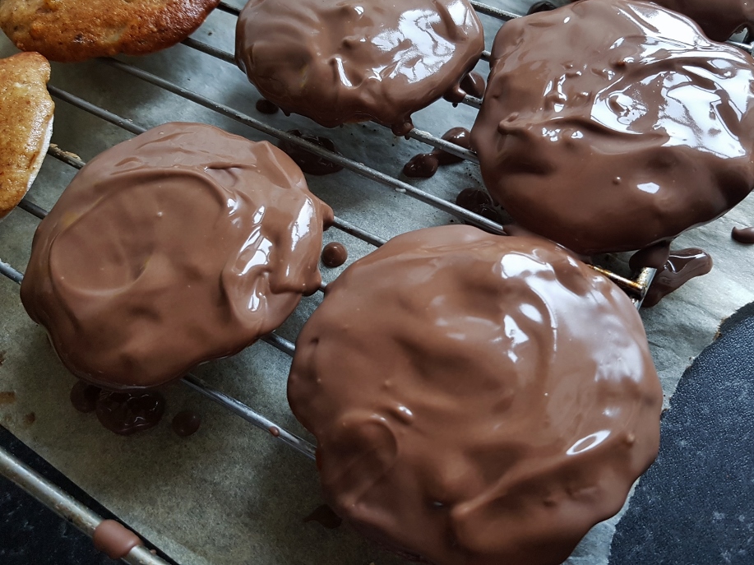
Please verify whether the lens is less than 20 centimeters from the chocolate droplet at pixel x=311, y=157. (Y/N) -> N
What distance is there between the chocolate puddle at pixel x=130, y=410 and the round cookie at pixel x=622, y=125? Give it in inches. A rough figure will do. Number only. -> 6
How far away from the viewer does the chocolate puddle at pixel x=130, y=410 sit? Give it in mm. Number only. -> 263
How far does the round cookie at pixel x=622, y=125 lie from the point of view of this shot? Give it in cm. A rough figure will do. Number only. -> 25
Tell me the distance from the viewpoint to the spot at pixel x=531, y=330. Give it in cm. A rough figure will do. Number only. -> 23
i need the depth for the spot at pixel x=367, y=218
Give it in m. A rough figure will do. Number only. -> 0.29
